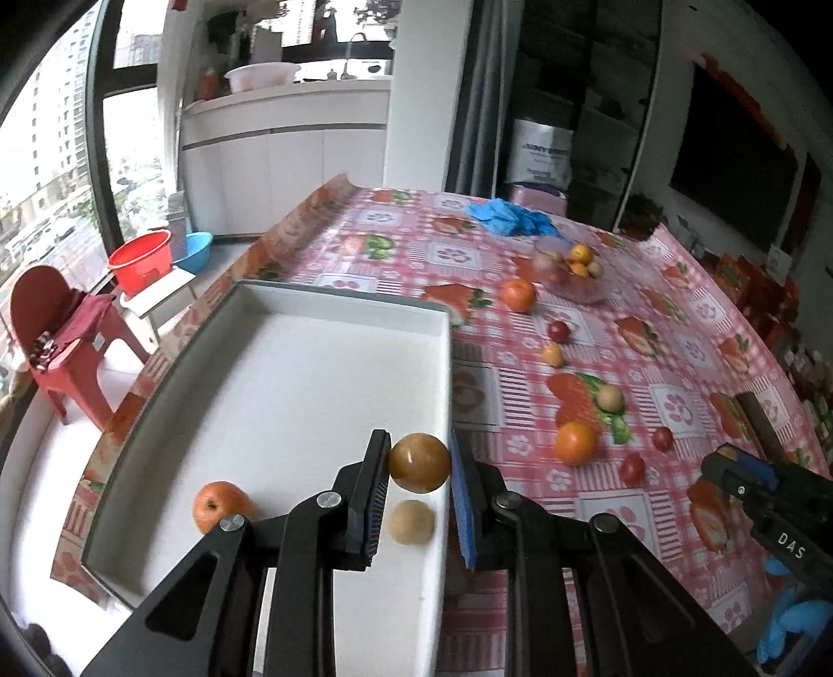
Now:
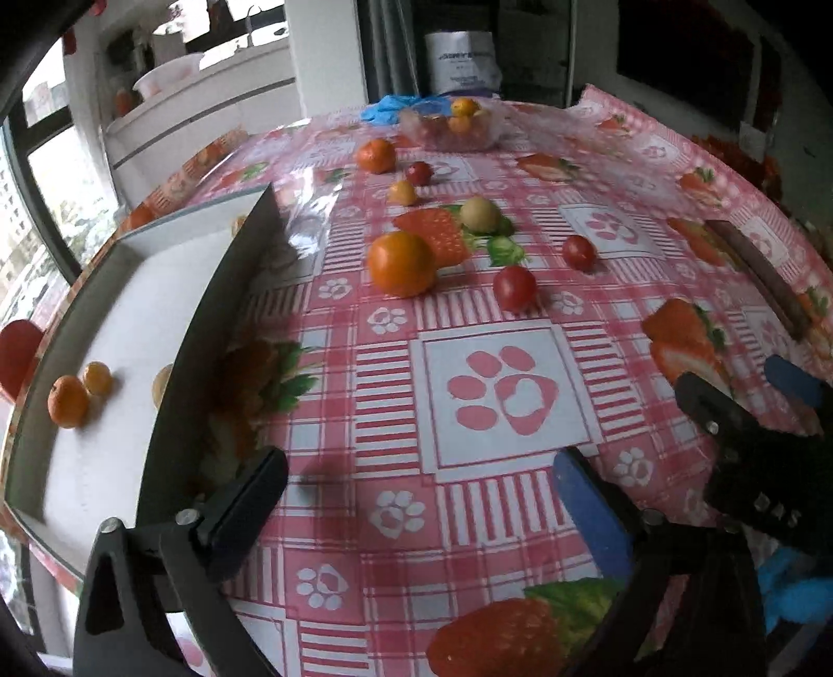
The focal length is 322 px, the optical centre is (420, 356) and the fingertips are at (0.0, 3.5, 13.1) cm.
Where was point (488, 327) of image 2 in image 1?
[614, 492]
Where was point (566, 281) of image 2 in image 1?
[652, 459]
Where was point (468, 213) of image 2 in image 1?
[605, 397]
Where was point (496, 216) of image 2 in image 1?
[620, 403]
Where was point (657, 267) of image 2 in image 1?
[700, 444]
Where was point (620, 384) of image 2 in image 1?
[672, 530]
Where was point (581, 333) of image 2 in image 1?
[657, 498]
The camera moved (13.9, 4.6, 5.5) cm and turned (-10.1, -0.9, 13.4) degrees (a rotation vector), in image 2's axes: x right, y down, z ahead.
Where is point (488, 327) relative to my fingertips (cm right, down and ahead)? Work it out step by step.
Match in image 1: (614, 492)
Lens distortion: too large to triangulate
Depth ≈ 15.8 cm
Right of the camera = (x − centre x) × depth ÷ focal length = (488 − 420) × 15.8 ÷ 322 = 3.3 cm
Down from the camera = (y − centre y) × depth ÷ focal length = (327 − 356) × 15.8 ÷ 322 = -1.4 cm
Offset = (right, down, depth) − fingertips = (3.3, -1.4, 15.8) − (0.0, 3.5, 13.1) = (3.3, -4.9, 2.7) cm
If I closed now, would that point be between the fingertips? no
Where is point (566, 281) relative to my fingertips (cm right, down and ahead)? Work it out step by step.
Match in image 1: (652, 459)
Lens distortion: too large to triangulate
Depth ≈ 17.5 cm
Right of the camera ≈ 8.8 cm
Down from the camera ≈ -4.5 cm
Offset = (right, down, depth) − fingertips = (8.8, -4.5, 17.5) − (0.0, 3.5, 13.1) = (8.8, -8.0, 4.4) cm
If I closed now, would that point be between the fingertips? no
